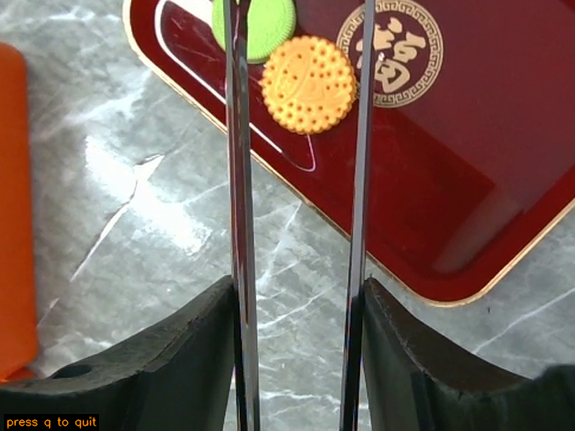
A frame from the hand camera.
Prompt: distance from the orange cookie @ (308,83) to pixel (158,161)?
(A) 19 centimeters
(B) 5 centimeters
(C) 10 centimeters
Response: C

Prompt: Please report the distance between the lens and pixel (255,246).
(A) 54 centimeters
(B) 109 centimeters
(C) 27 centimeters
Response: C

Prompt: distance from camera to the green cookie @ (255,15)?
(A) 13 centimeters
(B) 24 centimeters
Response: B

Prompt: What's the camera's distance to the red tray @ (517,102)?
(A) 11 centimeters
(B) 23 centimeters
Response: B

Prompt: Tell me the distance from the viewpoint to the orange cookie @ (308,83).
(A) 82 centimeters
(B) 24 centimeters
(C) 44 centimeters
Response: B

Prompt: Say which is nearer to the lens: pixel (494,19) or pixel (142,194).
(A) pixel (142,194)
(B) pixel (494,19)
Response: B

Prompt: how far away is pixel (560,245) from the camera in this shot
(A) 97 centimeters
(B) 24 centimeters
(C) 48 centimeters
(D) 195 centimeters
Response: B

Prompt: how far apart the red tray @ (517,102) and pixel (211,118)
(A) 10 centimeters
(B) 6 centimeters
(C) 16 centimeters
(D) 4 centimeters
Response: C

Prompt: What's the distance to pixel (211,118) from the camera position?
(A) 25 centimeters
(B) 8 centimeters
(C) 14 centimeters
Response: A

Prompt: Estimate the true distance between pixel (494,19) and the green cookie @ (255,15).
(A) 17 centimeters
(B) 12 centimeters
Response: B

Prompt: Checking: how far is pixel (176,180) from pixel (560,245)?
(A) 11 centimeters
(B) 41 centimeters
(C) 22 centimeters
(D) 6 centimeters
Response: C

